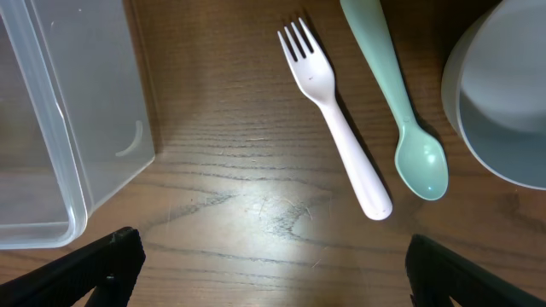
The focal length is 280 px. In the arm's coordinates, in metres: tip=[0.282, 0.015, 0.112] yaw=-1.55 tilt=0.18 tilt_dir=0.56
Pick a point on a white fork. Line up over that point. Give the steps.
White fork: at (310, 67)
Where the gripper would land: (286, 152)
Offset right in the image ≈ 0.015 m
Offset up in the image ≈ 0.064 m
Image right, in the arm's axes = (cos(yaw), sin(yaw)) = (cos(-1.55), sin(-1.55)) = (0.021, -1.000)
Image up, in the arm's axes = (-sin(yaw), cos(yaw)) = (1.000, 0.021)
Move = offset right * image right + offset up * image up = 0.015 * (0.021, -1.000) + 0.064 * (1.000, 0.021) = (0.064, -0.014) m
Target = tip + move = (0.282, 0.015) + (0.064, -0.014) = (0.346, 0.001) m
Length of the move = sqrt(0.064^2 + (-0.014)^2) = 0.066 m
Lined up to begin with (within 0.02 m)? 0.066 >= 0.02, so no
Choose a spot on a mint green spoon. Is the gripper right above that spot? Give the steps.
Mint green spoon: at (420, 157)
Where the gripper would land: (286, 152)
Offset right in the image ≈ 0.096 m
Offset up in the image ≈ 0.003 m
Image right, in the arm's axes = (cos(yaw), sin(yaw)) = (cos(-1.55), sin(-1.55)) = (0.021, -1.000)
Image up, in the arm's axes = (-sin(yaw), cos(yaw)) = (1.000, 0.021)
Move = offset right * image right + offset up * image up = 0.096 * (0.021, -1.000) + 0.003 * (1.000, 0.021) = (0.005, -0.096) m
Target = tip + move = (0.282, 0.015) + (0.005, -0.096) = (0.287, -0.081) m
Length of the move = sqrt(0.005^2 + (-0.096)^2) = 0.096 m
Lined up (within 0.02 m)? 0.096 >= 0.02, so no
